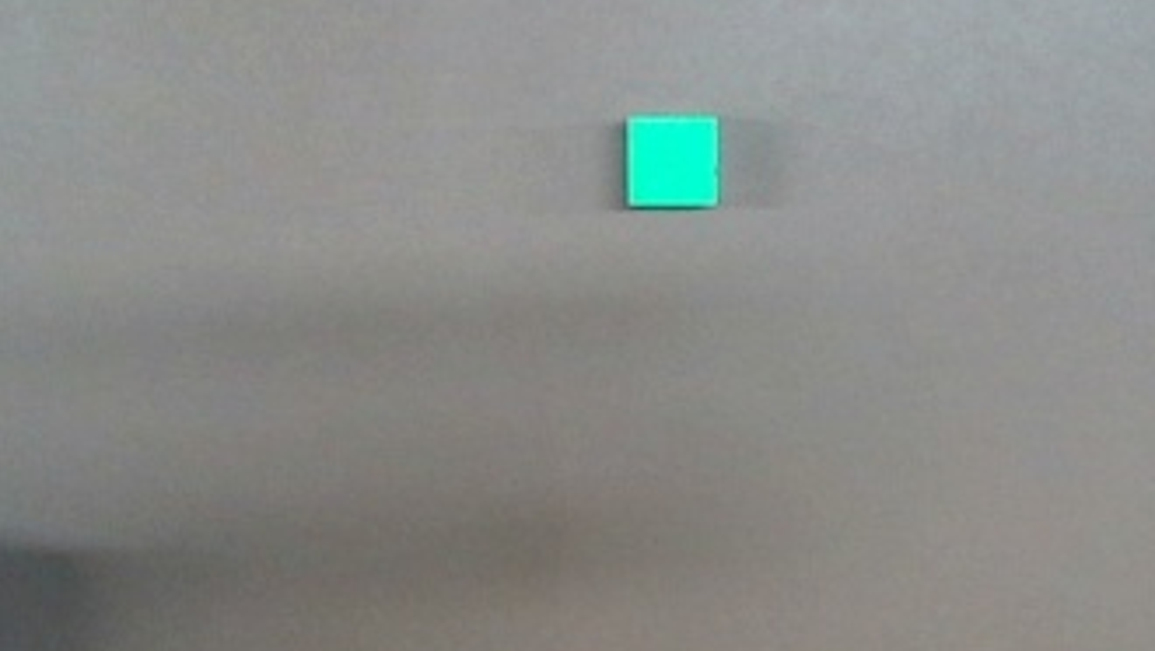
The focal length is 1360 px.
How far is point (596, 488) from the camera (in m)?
0.597
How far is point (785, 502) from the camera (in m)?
0.596
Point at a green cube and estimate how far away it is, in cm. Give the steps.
Location: (670, 148)
Edges: (628, 162), (719, 162)
Size in the image = 719 − 628 = 91 px
Actual size ≈ 3.7 cm
Depth = focal length × actual size ÷ size in the image = 1360 × 3.7 ÷ 91 = 55.3 cm
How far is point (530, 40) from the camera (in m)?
0.553
